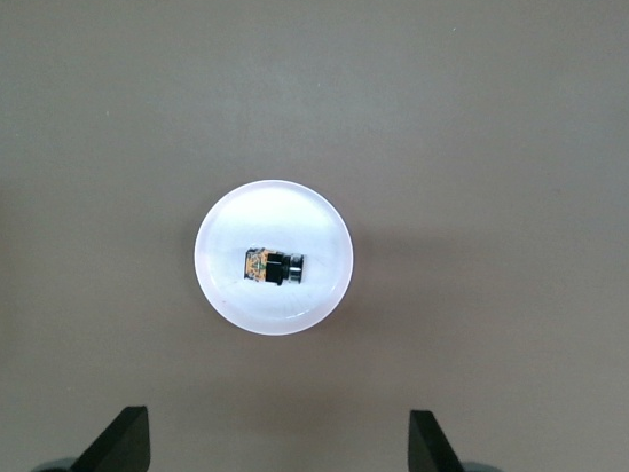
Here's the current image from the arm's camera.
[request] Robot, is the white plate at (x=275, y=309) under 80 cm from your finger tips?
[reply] Yes.
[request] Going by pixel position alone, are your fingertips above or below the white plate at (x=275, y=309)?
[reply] Below.
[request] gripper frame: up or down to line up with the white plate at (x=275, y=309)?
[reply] Down.
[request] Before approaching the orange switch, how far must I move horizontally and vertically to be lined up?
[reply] Left 3.2 cm, up 1.1 cm.
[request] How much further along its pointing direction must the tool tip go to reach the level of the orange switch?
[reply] 34.6 cm.
